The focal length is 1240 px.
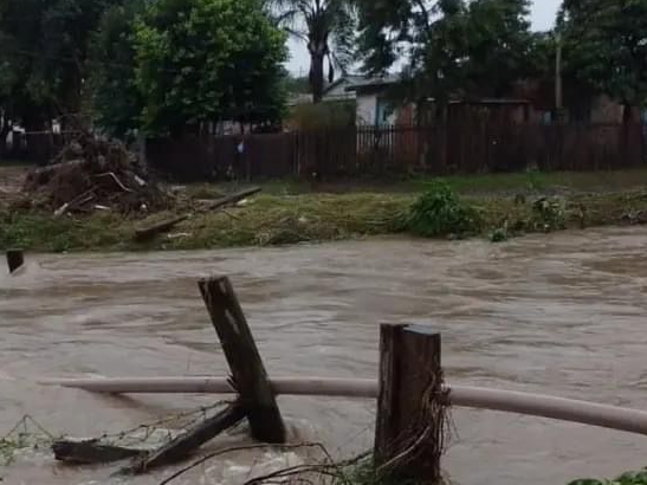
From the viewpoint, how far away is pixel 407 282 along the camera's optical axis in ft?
57.3

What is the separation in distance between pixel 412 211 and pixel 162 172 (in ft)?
43.3

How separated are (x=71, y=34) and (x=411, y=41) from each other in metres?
15.7

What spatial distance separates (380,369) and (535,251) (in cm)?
1557

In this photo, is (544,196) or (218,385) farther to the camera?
(544,196)

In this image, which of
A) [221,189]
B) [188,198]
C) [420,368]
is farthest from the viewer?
[221,189]

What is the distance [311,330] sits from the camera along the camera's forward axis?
1347 cm

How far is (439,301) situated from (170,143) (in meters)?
20.3

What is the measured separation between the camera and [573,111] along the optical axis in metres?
38.5

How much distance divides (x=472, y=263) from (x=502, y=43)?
50.6 ft

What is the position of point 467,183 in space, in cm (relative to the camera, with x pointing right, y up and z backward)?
(357, 145, -3104)

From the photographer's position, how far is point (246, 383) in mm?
7912

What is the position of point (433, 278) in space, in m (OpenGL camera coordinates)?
(1.57, -0.52, -17.85)

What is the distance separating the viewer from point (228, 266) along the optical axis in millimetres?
19222

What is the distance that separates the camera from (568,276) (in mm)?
18063

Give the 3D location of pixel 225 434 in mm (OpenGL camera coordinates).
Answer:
(-667, -1306, -8365)

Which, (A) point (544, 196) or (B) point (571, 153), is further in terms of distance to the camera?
(B) point (571, 153)

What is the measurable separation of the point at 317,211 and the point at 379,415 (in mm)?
17373

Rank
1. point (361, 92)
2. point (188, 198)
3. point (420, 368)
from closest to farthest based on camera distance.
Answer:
point (420, 368) < point (188, 198) < point (361, 92)

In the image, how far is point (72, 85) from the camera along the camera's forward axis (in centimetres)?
4532

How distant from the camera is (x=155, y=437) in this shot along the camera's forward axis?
8588 mm

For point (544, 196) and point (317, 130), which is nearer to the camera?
point (544, 196)

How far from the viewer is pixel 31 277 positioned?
1791 cm
